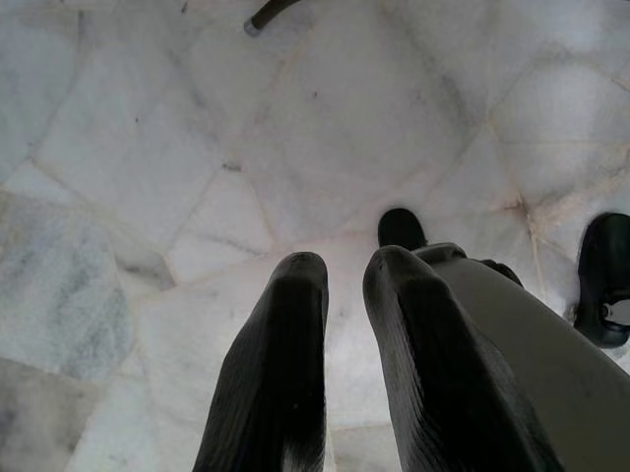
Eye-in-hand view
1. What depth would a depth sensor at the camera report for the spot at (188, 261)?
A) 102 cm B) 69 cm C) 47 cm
B)
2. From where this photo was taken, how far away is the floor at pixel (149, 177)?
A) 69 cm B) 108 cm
A)
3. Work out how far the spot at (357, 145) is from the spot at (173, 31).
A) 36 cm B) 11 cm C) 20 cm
A)
